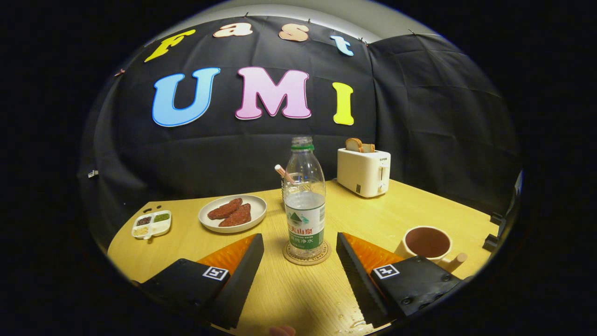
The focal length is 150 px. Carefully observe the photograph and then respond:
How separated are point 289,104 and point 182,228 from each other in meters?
0.69

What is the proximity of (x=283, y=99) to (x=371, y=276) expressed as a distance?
719mm

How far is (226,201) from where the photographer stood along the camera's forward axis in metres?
0.47

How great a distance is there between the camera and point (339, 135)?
2.641 ft

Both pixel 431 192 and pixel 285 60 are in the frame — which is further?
pixel 431 192

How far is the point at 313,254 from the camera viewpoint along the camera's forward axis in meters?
0.24

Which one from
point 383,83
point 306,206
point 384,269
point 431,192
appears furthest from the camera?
point 383,83

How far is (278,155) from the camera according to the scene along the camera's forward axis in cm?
65.1

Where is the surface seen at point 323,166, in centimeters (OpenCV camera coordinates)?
(10.6, -4.6, 78.1)

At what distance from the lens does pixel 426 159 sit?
751 mm

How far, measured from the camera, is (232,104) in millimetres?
509

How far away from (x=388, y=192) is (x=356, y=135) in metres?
0.50

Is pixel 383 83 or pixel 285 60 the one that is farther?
pixel 383 83

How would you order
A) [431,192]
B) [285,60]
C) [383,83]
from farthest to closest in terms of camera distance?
[383,83] > [431,192] > [285,60]

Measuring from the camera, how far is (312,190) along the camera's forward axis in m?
0.20

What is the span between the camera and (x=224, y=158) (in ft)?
1.79

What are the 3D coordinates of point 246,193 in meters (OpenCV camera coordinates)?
(-0.242, 0.094, 0.616)

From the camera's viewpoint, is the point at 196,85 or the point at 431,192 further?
the point at 431,192

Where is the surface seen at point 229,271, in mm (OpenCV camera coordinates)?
(-49, 74, 73)

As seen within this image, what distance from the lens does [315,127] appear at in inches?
28.27

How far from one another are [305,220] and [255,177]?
1.508ft

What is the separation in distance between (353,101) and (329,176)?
56.0 cm

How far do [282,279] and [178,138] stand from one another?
626mm
